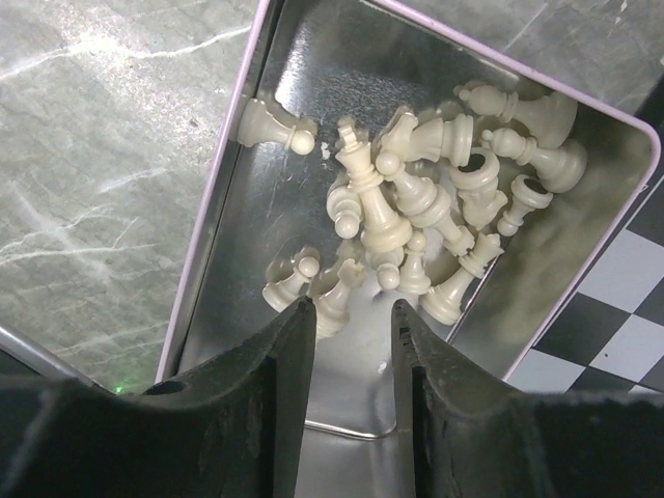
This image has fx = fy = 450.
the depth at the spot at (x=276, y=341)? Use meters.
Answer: 0.103m
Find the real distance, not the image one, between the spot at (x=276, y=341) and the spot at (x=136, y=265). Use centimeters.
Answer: 11.0cm
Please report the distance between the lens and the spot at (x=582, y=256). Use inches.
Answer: 5.4in
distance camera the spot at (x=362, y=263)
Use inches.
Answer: 7.1in
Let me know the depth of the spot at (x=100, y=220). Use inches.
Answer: 7.1in
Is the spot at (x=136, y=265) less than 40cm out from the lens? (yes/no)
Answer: yes
